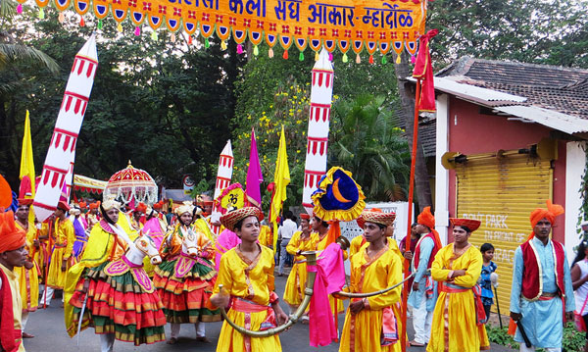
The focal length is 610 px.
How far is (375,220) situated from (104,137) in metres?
24.4

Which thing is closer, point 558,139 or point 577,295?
point 577,295

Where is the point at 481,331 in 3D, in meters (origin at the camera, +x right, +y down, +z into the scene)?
(2.22, 1.85, 7.22)

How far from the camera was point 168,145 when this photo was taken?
97.0 ft

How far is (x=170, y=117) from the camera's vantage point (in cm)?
3162

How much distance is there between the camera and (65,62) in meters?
27.9

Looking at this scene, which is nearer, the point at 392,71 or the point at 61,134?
the point at 61,134

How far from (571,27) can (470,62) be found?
30.2ft

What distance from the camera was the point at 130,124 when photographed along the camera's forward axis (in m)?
28.9

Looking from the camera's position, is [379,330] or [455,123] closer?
[379,330]

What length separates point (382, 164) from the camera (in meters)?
17.0

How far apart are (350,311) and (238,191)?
4721 mm

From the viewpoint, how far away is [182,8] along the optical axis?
8.48m

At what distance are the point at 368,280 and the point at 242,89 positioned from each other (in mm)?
20716

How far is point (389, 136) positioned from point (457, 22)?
29.5 ft

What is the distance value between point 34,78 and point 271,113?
15.1 m

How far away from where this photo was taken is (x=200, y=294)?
8.42 metres

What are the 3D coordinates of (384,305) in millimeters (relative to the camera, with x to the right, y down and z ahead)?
(798, 1139, 5363)

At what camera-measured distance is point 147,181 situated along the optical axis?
10.9 meters

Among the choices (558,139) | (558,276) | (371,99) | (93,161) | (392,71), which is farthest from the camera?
(93,161)

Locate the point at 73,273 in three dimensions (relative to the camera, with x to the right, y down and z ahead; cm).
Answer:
(-268, 117, 738)

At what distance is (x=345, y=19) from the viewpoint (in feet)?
30.7

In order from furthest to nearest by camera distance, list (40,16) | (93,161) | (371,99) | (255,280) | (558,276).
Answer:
(93,161)
(371,99)
(40,16)
(558,276)
(255,280)
